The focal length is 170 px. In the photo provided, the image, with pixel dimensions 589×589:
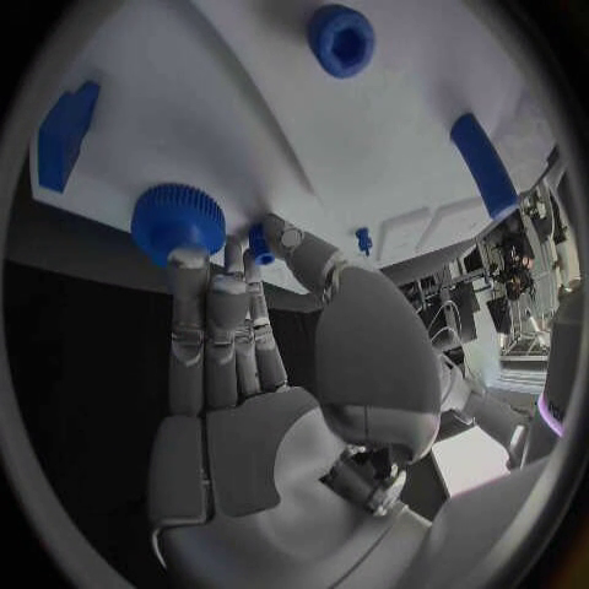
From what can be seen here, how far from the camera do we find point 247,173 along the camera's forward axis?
0.253 ft

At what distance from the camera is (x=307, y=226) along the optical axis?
0.133 meters

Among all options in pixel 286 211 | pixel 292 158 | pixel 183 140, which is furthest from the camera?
pixel 286 211

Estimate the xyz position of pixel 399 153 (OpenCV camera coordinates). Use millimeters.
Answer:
(62, -64, 68)

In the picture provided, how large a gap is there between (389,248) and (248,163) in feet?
0.601

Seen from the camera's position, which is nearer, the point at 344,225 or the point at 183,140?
the point at 183,140

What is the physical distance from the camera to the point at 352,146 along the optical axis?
0.219 ft

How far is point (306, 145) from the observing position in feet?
0.203

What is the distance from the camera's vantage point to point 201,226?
0.274 ft

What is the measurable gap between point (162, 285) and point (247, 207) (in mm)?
177

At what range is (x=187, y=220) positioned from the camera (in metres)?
0.077

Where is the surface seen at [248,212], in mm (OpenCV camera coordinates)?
(-28, -44, 106)

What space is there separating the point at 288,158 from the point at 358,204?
0.065 meters

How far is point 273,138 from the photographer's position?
2.45 inches

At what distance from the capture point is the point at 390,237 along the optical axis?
15.1 centimetres

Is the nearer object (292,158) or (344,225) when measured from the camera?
(292,158)

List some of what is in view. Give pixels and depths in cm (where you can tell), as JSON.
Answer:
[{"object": "task board", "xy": [258, 111], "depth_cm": 5.0}, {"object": "blue gear", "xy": [177, 221], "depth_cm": 7.4}, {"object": "blue block", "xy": [68, 129]}, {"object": "blue bar", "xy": [481, 161]}]

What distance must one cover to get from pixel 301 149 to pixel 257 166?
0.082 feet
